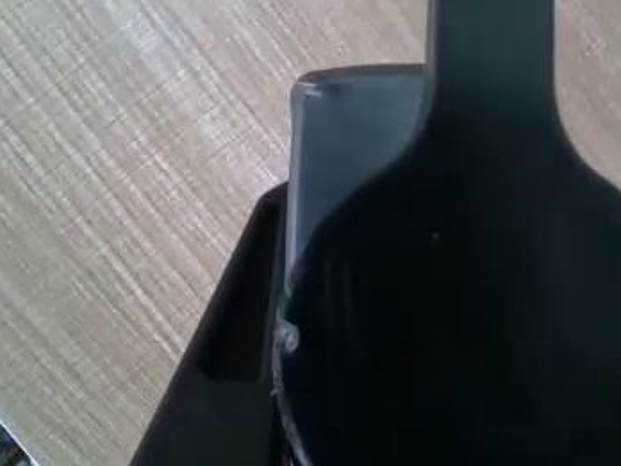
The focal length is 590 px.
Looking at this photo, what's the depth of the surface at (x=172, y=315)?
=> approximately 20.7 centimeters
i need the depth for the surface at (x=57, y=350)
=> approximately 20.6 centimeters
How long would a straight line from the surface at (x=172, y=315) to the surface at (x=124, y=306) be?
=> approximately 1.7 centimeters
The surface at (x=50, y=416) from the surface at (x=113, y=325), distance?
=> approximately 3.8 centimeters
How far does the surface at (x=124, y=306) lie from the point of view of this shot?
=> approximately 20.6 centimeters
The surface at (x=113, y=325) is how far from the camera?
=> approximately 20.6 centimeters
Tell me if the surface at (x=50, y=416) is beyond 40 centimeters from the camera. Reply YES or NO.
=> NO
